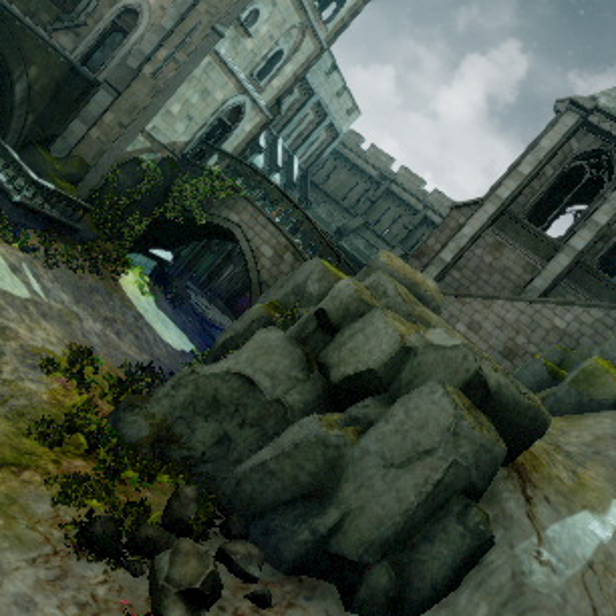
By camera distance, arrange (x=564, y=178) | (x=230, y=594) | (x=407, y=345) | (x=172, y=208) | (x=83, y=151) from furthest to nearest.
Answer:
(x=564, y=178)
(x=172, y=208)
(x=83, y=151)
(x=407, y=345)
(x=230, y=594)

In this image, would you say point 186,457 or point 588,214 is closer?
point 186,457

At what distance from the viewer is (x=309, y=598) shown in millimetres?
11330

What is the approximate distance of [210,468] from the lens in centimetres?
1454

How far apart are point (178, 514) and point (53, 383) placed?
229 inches

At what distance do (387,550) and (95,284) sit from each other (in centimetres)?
1655

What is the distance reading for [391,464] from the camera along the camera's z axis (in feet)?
39.3

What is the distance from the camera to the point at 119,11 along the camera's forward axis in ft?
88.1

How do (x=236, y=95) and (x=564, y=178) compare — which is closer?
(x=236, y=95)

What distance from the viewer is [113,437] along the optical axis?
13.9 metres

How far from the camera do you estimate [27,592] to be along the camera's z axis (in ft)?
30.6

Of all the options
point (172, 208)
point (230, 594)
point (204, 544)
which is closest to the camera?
point (230, 594)

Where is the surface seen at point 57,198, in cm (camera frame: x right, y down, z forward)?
(-953, -417, 2300)

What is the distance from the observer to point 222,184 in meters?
27.9

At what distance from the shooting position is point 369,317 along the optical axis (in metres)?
15.1

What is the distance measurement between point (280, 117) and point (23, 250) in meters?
21.5

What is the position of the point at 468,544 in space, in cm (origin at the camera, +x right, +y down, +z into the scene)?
(240, 361, 1140)

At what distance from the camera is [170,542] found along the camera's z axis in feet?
37.0

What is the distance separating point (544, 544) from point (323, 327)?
657 cm

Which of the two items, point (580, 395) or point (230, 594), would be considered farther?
point (580, 395)

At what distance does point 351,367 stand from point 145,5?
2071 centimetres

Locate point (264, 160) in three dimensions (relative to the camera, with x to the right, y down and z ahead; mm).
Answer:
(-2730, -9102, 38231)

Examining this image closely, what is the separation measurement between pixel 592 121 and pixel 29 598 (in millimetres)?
26294
